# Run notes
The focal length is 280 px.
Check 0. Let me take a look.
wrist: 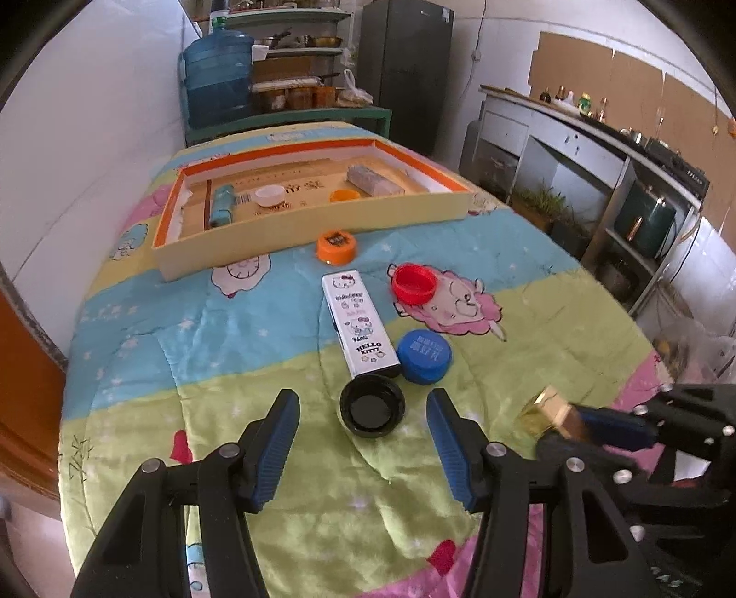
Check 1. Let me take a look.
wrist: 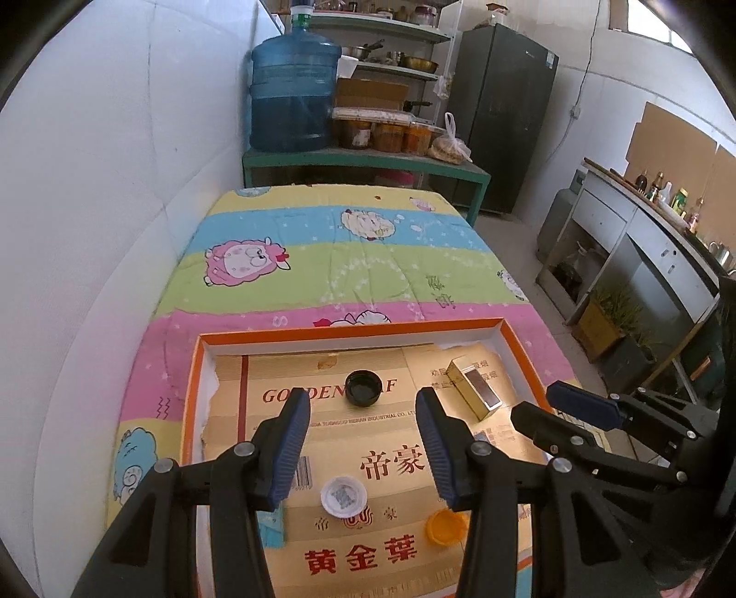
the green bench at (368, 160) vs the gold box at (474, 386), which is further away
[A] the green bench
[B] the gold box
A
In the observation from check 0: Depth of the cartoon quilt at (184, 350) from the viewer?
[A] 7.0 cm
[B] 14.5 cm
B
